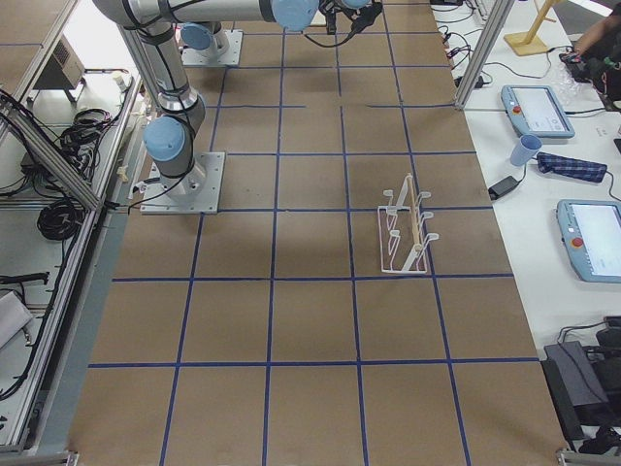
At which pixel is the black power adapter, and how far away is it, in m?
(509, 183), 1.303 m
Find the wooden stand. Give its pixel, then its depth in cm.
(529, 42), 170.5 cm
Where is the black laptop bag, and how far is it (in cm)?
(580, 398), 89.4 cm
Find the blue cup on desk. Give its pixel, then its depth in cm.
(527, 146), 130.7 cm
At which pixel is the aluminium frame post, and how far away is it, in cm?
(474, 74), 126.4 cm
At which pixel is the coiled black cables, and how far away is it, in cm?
(59, 219), 199.2 cm
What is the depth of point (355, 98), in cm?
144.8
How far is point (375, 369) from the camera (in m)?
0.94
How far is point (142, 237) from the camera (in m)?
1.13
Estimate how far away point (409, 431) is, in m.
0.87
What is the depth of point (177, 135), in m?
1.03
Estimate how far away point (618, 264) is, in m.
1.13
